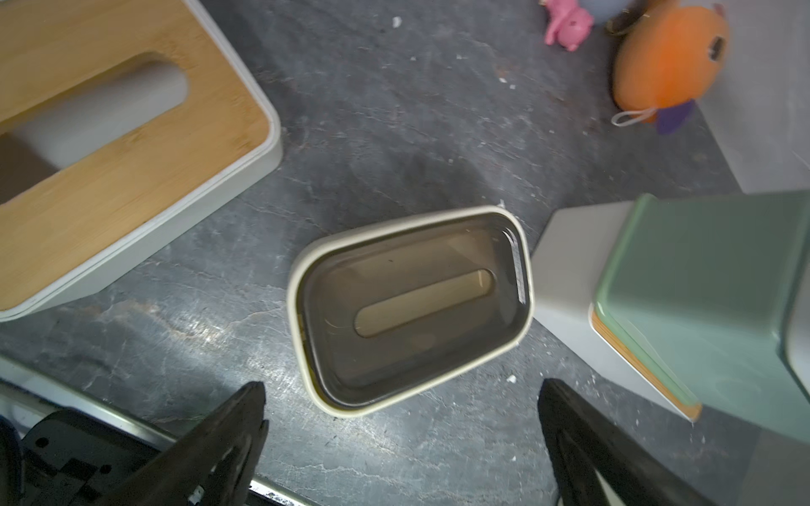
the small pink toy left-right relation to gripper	Right.
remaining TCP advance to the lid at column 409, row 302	110 millimeters.
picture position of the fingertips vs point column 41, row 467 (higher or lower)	Higher.
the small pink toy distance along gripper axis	333 millimeters.
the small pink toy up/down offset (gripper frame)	156 millimeters up.
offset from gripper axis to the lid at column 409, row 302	4 millimeters to the right, then 47 millimeters down.
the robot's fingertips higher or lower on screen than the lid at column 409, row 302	Lower.
